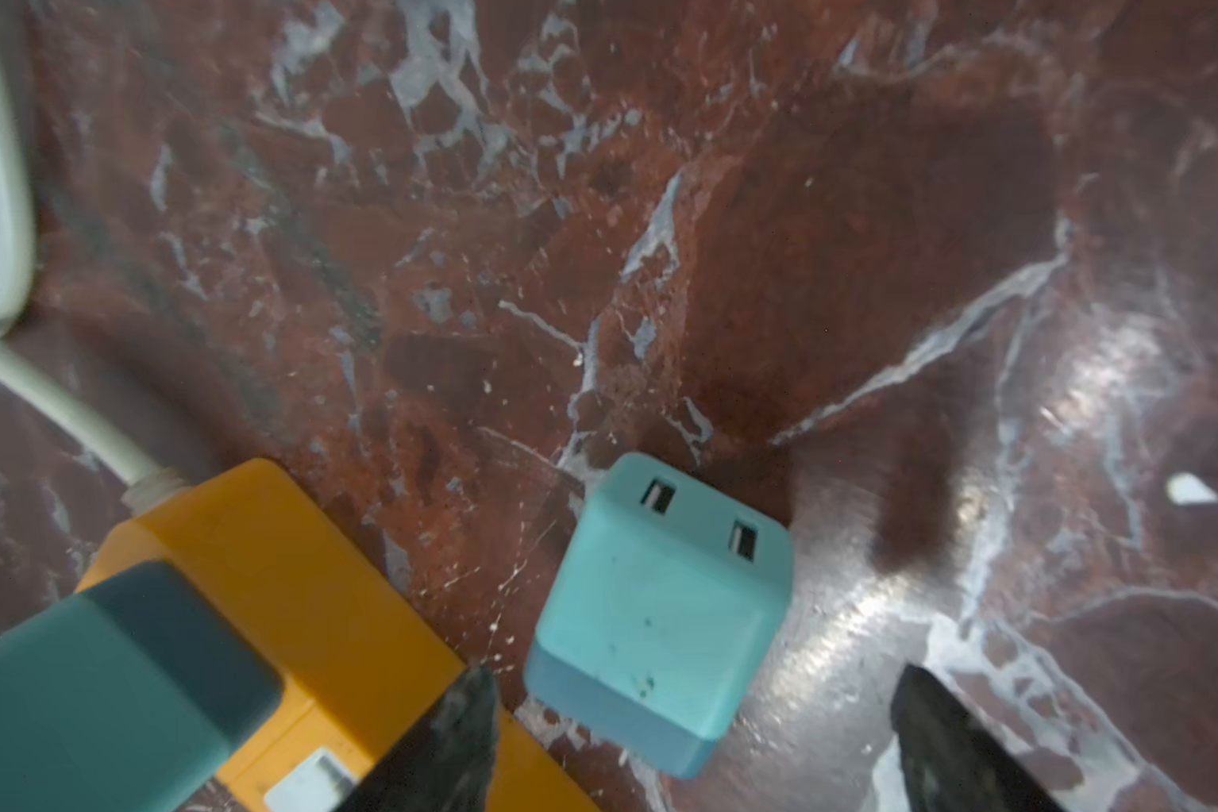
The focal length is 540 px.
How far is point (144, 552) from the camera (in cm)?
11.5
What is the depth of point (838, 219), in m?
0.096
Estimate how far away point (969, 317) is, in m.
0.095
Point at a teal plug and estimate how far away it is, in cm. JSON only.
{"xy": [673, 584], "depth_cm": 9.4}
